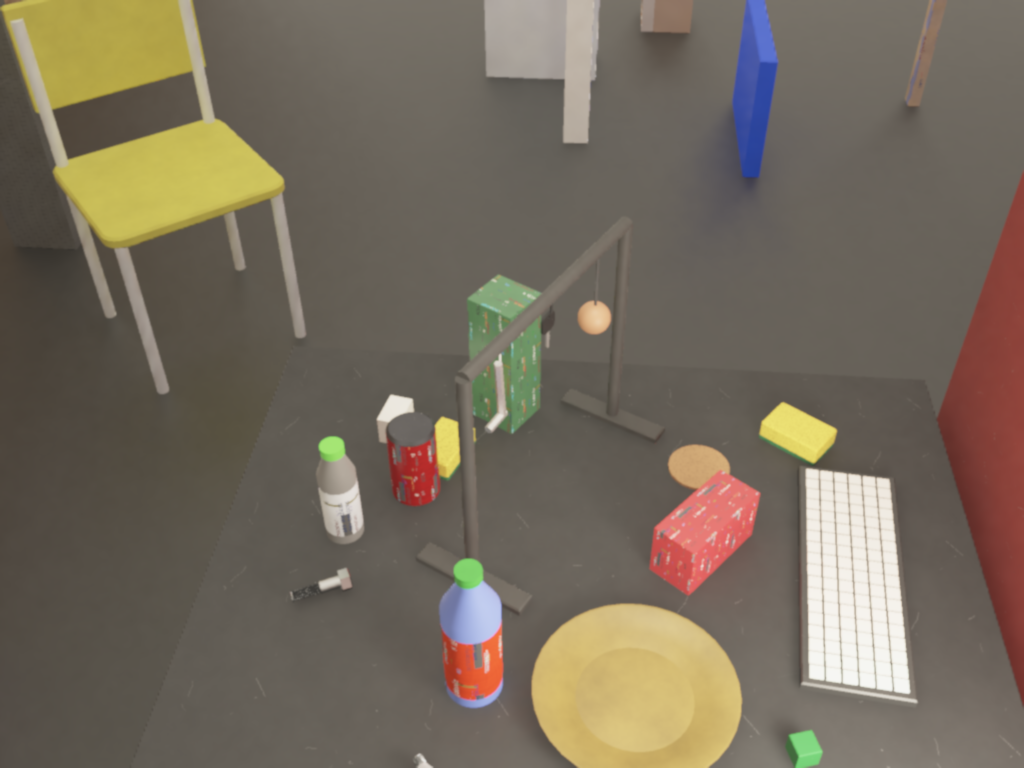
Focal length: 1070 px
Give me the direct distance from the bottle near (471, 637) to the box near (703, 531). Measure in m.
Around 0.34 m
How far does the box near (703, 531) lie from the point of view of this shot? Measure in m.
Around 1.32 m
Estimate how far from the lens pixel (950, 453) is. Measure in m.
Around 1.64 m
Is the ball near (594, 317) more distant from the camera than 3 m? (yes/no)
No
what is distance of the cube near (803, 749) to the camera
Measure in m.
Around 1.16 m
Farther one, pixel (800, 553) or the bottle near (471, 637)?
Pixel (800, 553)
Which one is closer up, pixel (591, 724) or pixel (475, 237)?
Pixel (591, 724)
